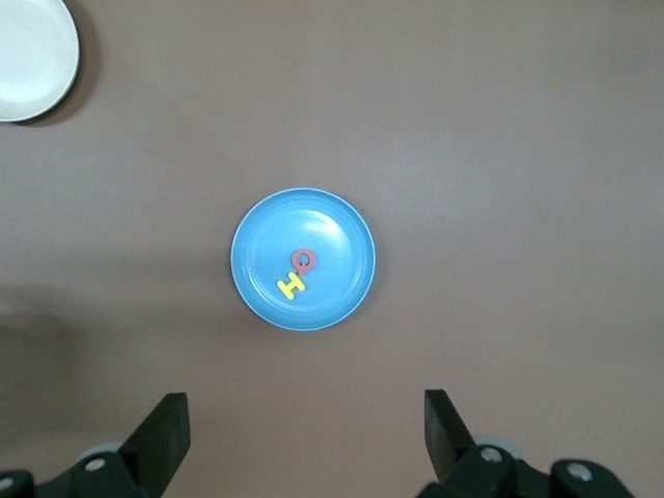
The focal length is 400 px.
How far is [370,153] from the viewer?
1.849ft

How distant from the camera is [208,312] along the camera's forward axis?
580mm

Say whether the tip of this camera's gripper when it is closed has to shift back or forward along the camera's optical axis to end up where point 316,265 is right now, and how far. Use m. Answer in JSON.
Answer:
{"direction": "forward", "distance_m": 0.404}

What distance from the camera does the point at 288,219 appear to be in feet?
1.841

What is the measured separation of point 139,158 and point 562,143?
59.8cm

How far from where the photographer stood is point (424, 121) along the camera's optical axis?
56.1 centimetres

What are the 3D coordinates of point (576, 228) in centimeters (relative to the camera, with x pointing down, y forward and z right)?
(-3.2, 57.4, 34.9)

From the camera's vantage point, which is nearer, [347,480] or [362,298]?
[362,298]

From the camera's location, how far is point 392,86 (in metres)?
0.557

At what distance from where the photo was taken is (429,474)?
60.4 cm

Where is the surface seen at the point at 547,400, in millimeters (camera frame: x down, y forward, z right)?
(225, 596, 319)

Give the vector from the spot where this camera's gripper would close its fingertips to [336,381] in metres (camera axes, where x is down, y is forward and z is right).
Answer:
(0.132, 0.426, 0.014)

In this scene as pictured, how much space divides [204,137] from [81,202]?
20.0cm

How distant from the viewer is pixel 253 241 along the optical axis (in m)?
0.559

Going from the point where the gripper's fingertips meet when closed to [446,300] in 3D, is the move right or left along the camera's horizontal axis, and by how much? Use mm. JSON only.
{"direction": "right", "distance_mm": 173}

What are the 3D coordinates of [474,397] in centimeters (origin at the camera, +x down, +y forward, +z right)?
(21.9, 59.4, 20.9)

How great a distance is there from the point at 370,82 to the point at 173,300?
417 millimetres

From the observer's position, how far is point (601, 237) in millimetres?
575

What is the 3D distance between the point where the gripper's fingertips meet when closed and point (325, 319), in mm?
402

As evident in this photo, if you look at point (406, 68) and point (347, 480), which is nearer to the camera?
point (406, 68)

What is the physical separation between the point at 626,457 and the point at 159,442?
29.01 inches

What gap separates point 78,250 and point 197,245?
172mm

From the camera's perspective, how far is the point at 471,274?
578mm

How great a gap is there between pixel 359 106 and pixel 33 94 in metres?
0.448
